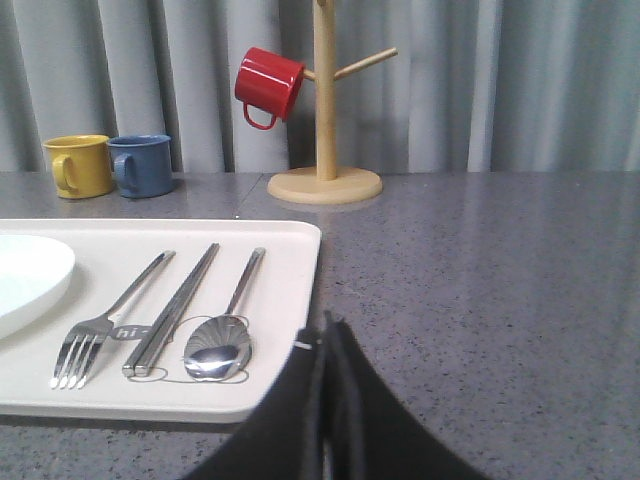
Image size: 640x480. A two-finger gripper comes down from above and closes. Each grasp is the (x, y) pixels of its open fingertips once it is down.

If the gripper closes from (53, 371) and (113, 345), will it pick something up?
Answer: No

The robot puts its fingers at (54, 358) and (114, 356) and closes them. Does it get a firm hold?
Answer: Yes

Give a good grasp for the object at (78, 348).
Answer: [[52, 350], [127, 349]]

